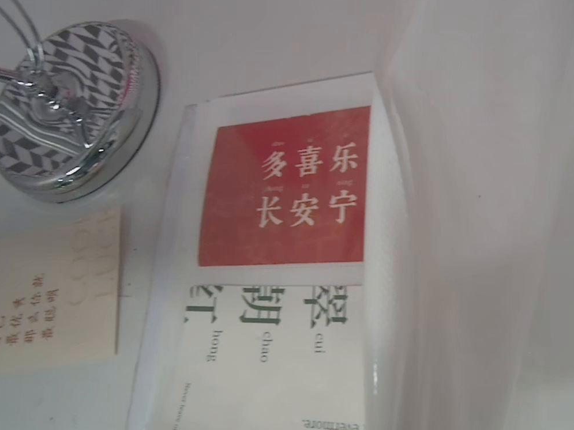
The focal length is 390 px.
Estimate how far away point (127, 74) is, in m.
0.320
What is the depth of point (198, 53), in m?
0.326
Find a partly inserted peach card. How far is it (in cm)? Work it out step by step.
Position in the image: (38, 316)
Endpoints: (23, 234), (46, 366)
Span in pixels = √((46 - 23)² + (366 - 234)²) = 134 px
True span ≈ 10.6 cm
Depth = focal length · true span / span in pixels = 390 · 10.6 / 134 = 30.9 cm
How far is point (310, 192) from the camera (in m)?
0.257
